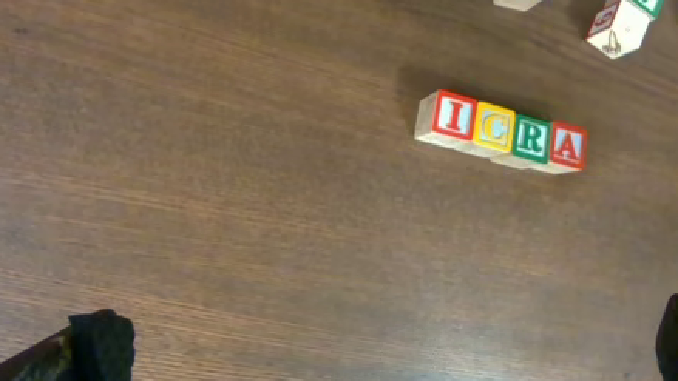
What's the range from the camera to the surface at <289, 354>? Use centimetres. The surface at <289, 354> sits about 32.0 centimetres away.
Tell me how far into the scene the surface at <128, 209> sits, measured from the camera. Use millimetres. The camera is 303 millimetres from the surface at <128, 209>.
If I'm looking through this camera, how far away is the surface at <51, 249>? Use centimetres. Roughly 29.2 centimetres from the viewpoint.
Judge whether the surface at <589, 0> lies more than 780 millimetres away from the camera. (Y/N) N
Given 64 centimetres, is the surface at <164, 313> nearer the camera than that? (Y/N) Y
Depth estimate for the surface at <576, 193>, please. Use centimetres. Looks like 37.9 centimetres.
